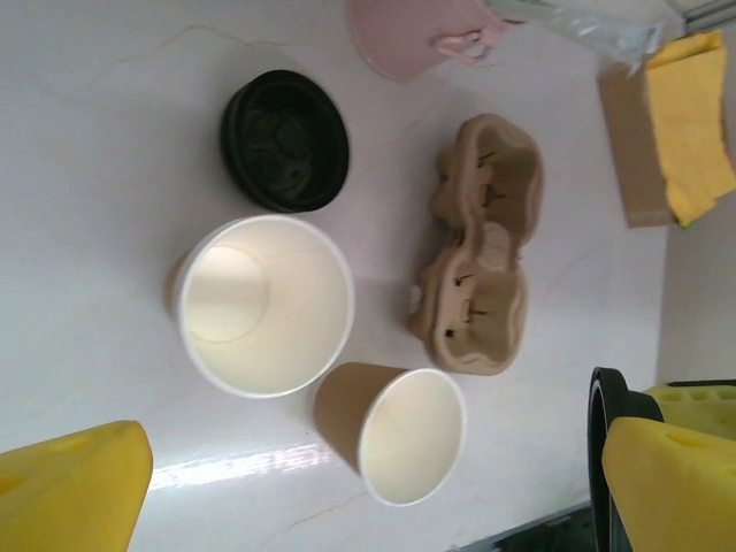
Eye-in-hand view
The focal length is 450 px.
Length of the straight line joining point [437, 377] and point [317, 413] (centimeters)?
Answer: About 9.7 centimeters, straight-line.
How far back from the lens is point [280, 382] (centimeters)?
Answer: 23.0 centimeters, roughly.
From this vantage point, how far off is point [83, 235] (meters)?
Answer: It's about 0.257 meters away.
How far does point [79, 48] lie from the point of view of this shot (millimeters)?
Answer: Point [79, 48] sits about 253 millimeters away.
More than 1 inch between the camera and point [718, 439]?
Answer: yes
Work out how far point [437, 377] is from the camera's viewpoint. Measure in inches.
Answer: 11.8 inches, roughly.
